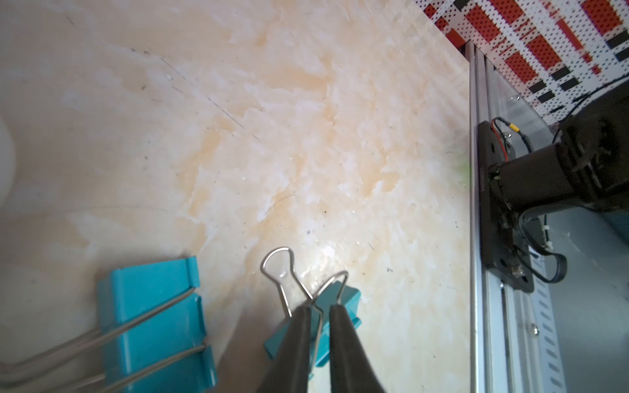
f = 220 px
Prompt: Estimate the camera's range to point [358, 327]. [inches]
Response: ~5 inches.

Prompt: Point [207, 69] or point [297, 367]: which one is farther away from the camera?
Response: Point [207, 69].

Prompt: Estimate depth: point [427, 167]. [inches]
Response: ~9 inches.

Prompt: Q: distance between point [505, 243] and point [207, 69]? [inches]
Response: ~12 inches.

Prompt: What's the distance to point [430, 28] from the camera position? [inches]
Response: ~13 inches.

